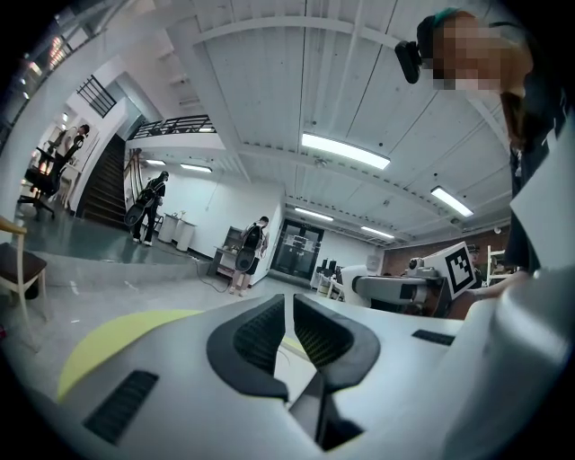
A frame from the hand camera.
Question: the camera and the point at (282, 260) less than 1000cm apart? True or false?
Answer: True.

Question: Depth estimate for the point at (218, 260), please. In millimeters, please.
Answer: Depth: 3027mm.

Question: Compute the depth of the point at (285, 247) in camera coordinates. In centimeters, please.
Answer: Looks like 514.5cm.

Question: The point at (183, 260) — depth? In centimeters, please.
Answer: It's 228.9cm away.

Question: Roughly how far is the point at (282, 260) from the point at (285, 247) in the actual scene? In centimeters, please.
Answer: Approximately 49.0cm.

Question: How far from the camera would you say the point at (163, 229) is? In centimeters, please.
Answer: That's 284.7cm.

